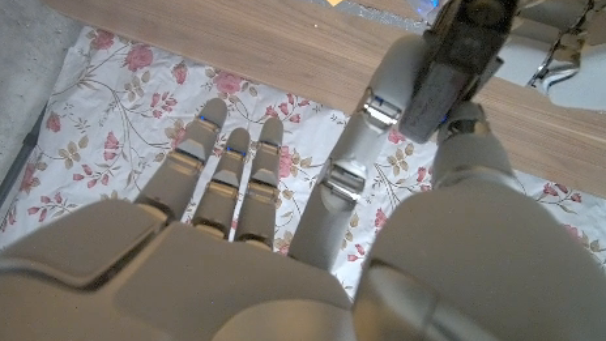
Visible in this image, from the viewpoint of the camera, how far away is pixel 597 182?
574mm

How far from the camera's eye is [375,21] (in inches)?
14.78

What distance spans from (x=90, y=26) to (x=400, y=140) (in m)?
0.720

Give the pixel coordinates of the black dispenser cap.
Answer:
[474,28]

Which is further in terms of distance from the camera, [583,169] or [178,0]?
[583,169]

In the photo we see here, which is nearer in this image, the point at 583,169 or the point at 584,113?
the point at 584,113

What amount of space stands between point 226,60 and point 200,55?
62 millimetres

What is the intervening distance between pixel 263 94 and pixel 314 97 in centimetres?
11.2

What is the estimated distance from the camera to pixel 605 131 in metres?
0.439

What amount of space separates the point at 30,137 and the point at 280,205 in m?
0.556

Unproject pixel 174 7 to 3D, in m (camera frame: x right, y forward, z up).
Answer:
(-0.213, 0.468, 0.248)

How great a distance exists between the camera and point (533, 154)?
1.805 ft

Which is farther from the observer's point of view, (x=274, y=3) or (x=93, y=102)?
(x=93, y=102)

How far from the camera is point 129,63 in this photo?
2.026ft

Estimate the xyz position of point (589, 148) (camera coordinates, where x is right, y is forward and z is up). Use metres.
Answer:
(0.440, 0.484, 0.031)

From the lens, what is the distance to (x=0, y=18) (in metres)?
0.518

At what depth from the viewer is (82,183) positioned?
0.569 meters

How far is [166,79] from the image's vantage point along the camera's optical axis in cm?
61.9
